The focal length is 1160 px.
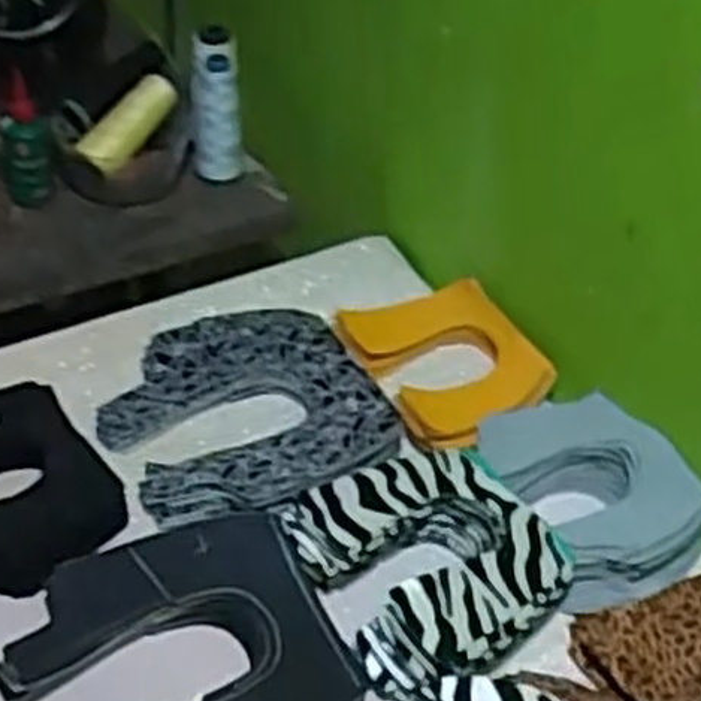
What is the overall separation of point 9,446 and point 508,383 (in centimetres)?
36.3

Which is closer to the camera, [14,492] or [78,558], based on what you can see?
[78,558]

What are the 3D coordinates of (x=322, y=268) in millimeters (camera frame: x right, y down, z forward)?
(-24, -68, 980)

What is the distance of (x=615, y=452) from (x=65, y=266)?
48.7 centimetres

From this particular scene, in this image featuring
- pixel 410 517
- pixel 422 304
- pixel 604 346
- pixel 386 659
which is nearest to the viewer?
pixel 386 659

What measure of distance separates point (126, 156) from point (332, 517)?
0.431m

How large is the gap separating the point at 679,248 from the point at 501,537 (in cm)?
20.7

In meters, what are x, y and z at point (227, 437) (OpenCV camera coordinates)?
(-0.088, 0.062, 0.826)

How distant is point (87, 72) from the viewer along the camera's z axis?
1070mm

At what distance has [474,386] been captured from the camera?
86.6cm

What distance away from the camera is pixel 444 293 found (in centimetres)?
91.0

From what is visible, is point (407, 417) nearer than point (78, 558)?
No

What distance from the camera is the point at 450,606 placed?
2.192 feet

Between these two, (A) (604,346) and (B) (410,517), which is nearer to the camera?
(B) (410,517)

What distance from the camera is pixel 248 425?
2.748 ft

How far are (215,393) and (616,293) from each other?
291 millimetres

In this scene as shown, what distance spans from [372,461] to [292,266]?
26.1 centimetres

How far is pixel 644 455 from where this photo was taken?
779mm

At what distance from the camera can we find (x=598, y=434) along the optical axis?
802mm

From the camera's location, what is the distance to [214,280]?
94.9cm

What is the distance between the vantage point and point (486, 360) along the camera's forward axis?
2.934 ft

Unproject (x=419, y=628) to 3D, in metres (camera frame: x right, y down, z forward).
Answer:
(0.039, 0.159, 0.655)

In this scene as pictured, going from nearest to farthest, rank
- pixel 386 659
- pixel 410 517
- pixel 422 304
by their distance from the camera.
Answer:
pixel 386 659 < pixel 410 517 < pixel 422 304
